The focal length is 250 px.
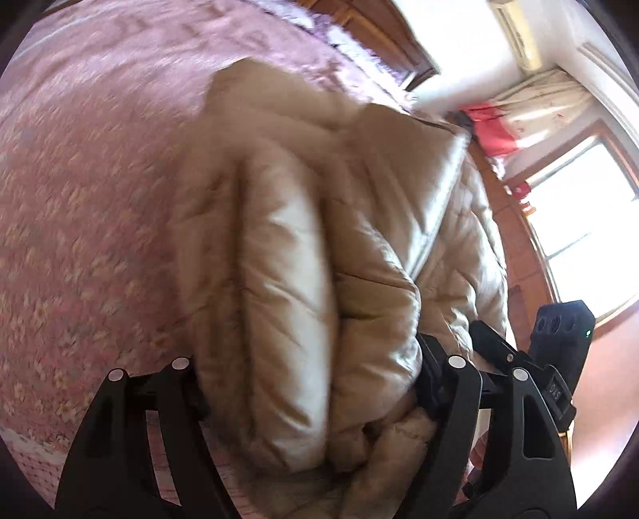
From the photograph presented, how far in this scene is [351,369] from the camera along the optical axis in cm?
7.0

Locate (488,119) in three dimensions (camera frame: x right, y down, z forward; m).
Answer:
(1.537, -1.224, 1.513)

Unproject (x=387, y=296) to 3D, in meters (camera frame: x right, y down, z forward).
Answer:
(0.023, 0.013, 0.076)

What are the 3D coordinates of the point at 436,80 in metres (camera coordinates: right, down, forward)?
(1.020, -1.494, 1.491)

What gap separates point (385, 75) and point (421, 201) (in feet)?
5.32

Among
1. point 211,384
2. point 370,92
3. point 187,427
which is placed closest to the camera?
point 187,427

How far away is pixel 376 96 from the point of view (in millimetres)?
777

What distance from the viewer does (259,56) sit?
26.7 cm

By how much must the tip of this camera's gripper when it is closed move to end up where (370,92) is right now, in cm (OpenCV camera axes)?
(19.9, -63.9, 60.5)

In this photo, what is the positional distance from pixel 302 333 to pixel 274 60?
0.42 meters

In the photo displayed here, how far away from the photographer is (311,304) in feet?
0.24

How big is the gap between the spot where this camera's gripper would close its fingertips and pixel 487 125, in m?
2.36

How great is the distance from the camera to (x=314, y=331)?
70mm

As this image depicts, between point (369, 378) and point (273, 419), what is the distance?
3.1 cm

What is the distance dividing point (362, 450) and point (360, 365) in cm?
3.3

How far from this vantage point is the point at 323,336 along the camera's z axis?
7.2 cm

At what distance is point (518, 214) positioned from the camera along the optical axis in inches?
53.06

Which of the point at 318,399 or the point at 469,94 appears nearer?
the point at 318,399

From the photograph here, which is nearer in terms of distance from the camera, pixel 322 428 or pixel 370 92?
pixel 322 428

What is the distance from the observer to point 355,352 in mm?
72

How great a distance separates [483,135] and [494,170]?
34.7cm

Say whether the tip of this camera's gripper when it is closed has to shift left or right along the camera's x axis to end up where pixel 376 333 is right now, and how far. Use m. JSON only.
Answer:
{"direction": "right", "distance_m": 0.019}

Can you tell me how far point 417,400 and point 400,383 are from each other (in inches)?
0.57

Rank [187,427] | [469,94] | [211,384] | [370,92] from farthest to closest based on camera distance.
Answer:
[469,94]
[370,92]
[211,384]
[187,427]

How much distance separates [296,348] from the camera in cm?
6.5

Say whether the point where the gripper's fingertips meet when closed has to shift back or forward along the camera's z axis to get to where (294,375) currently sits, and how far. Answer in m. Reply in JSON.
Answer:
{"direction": "back", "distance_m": 0.068}
